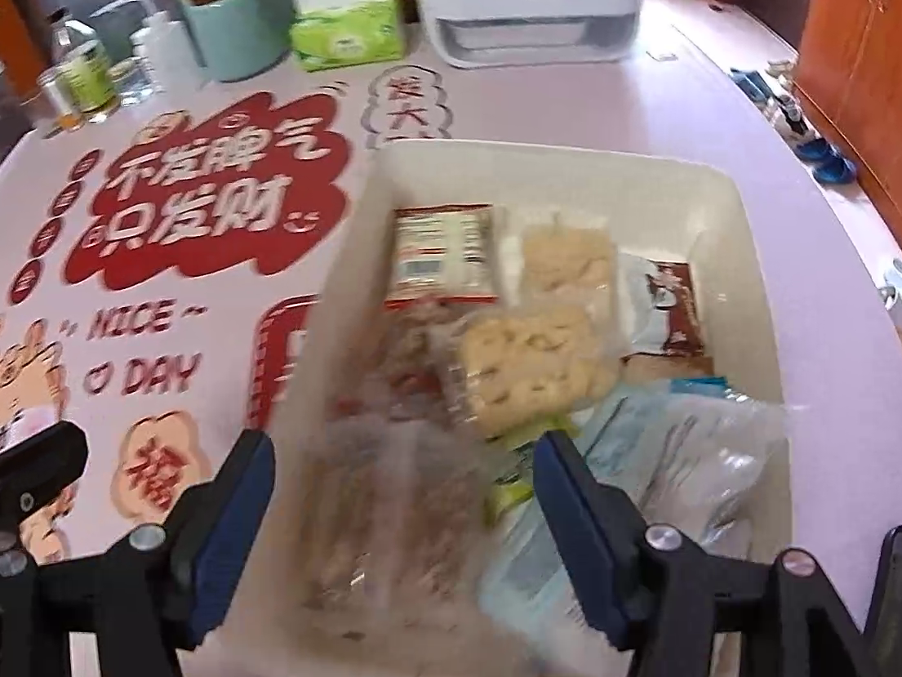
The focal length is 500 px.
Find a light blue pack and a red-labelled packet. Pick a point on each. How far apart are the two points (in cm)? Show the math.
Light blue pack: pixel (672, 473), depth ≈ 17.1 cm
Red-labelled packet: pixel (443, 252), depth ≈ 32.8 cm
Gap across the image ≈ 13.0 cm
Depth gap = 32.8 - 17.1 = 15.7 cm
Distance = sqrt(gap across the image^2 + depth gap^2) = sqrt(13.0^2 + 15.7^2) = 20.4 cm
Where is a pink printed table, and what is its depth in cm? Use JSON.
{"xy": [688, 105], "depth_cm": 44.5}
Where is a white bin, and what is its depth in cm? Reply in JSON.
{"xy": [731, 276], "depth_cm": 25.9}
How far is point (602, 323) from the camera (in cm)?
30.1
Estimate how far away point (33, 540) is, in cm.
27.6
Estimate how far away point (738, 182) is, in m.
0.374
